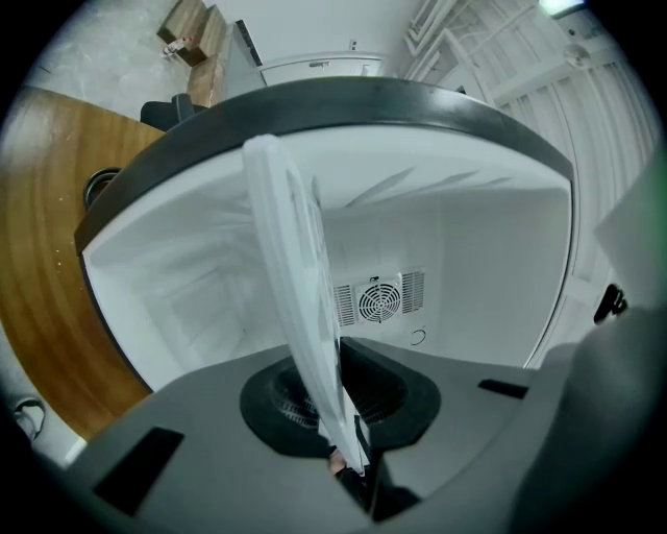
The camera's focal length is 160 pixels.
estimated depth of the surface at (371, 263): 26.4 cm
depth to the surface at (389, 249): 26.0 cm
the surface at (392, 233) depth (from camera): 25.3 cm
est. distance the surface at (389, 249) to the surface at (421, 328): 20.1 cm
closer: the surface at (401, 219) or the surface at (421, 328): the surface at (401, 219)
